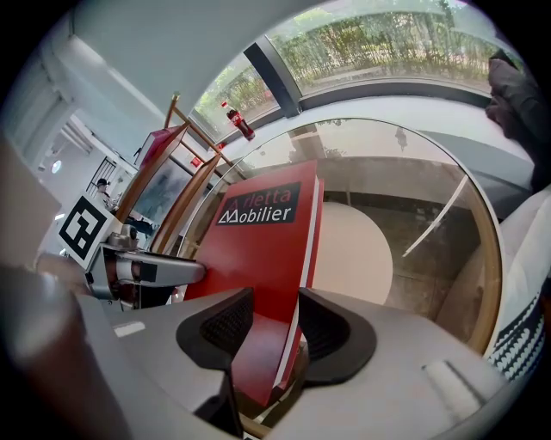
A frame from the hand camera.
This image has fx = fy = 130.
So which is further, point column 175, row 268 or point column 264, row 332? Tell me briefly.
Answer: That would be point column 175, row 268.
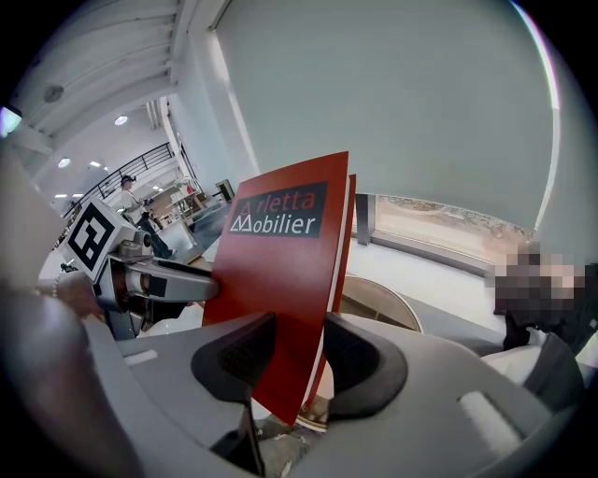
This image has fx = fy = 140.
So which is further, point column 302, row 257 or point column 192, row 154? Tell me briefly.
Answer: That would be point column 192, row 154.
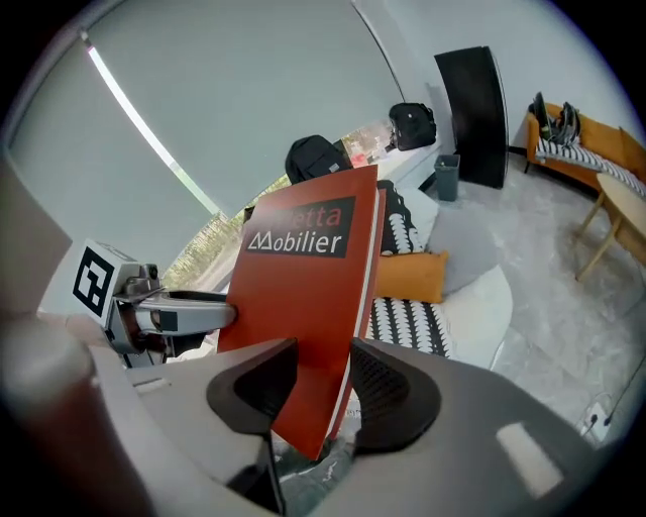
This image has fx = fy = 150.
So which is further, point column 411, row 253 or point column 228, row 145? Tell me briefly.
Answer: That would be point column 228, row 145.
